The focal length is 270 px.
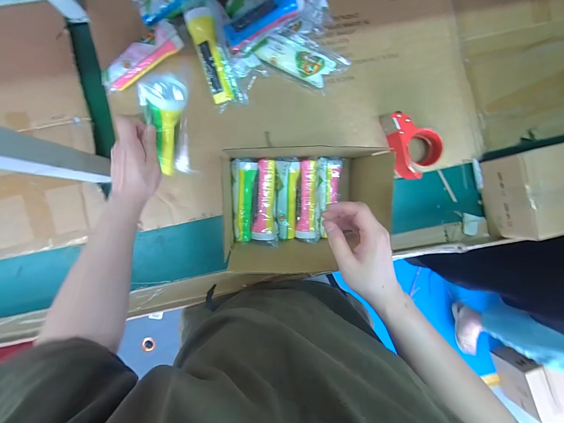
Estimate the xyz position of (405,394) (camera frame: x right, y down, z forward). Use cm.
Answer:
(10.1, 14.9, 21.9)

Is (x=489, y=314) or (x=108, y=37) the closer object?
(x=108, y=37)

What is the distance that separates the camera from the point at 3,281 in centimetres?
57.2

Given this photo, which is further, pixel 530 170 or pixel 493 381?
pixel 493 381

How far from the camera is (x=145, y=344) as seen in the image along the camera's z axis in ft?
2.75

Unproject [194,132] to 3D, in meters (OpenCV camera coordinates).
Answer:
(-0.182, -0.164, 0.561)

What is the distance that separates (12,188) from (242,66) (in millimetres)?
536

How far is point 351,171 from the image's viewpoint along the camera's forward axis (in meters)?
0.59

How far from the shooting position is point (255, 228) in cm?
53.7

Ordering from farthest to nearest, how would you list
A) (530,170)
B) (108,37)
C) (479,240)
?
(479,240), (108,37), (530,170)

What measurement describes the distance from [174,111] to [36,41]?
1.457ft

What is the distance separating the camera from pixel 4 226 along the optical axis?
0.56m

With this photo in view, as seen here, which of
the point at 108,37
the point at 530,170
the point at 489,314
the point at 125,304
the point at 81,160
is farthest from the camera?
the point at 489,314

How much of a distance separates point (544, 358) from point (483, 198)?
0.79 metres

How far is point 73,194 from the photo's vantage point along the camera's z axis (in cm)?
58.4

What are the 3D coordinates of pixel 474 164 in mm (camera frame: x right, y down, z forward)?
(439, -106, 613)

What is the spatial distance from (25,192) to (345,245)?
66.2 cm

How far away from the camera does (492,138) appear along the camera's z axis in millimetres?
614

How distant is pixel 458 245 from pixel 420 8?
0.53 m

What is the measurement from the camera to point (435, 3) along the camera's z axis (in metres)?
0.59

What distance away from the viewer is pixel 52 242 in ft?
1.85

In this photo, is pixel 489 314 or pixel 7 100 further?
pixel 489 314

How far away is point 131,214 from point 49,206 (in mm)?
335
